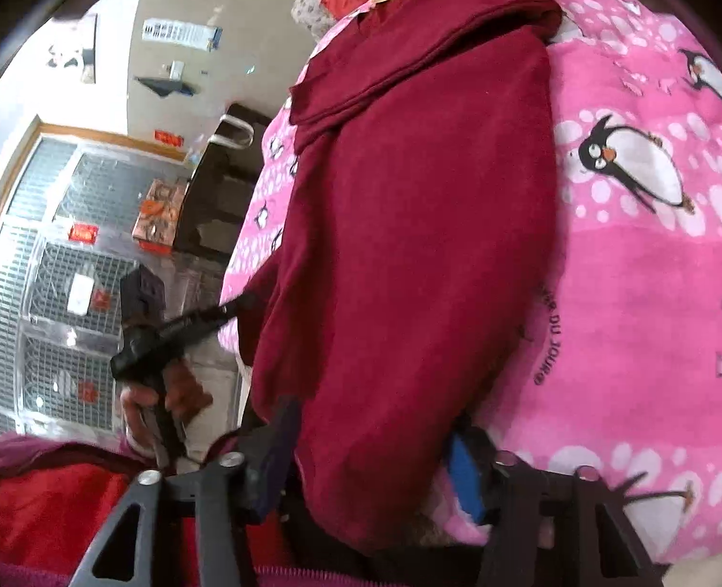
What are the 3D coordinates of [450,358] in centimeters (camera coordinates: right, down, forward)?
(3.2, 2.3, 10.0)

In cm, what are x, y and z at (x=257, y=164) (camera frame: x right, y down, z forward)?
(-88.5, -113.7, 226.9)

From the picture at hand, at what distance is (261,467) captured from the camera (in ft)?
0.231

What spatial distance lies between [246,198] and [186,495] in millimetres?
2797

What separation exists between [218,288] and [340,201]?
221.7 centimetres

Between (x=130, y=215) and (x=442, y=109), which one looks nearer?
(x=442, y=109)

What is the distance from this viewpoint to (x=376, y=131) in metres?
0.219

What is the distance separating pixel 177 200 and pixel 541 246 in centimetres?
240.8

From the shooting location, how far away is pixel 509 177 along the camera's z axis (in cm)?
10.8

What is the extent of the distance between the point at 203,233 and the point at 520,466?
8.128 ft

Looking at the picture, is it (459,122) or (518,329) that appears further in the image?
(459,122)

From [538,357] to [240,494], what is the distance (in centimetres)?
10.6

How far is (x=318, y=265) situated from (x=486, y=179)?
0.130 m

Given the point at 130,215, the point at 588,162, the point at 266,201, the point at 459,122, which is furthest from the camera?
the point at 130,215

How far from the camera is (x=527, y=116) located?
10.5cm

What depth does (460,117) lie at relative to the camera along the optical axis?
0.473ft

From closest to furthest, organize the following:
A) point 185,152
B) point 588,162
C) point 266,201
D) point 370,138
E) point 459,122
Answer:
point 588,162, point 459,122, point 370,138, point 266,201, point 185,152

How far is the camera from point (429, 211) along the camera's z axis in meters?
0.143

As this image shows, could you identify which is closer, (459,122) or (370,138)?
(459,122)

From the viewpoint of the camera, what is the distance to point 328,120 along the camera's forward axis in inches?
12.16

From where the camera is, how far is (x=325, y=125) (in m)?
0.313

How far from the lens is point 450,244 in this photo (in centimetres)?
12.5

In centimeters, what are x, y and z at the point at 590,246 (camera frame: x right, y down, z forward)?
(8.1, -2.0, 8.1)
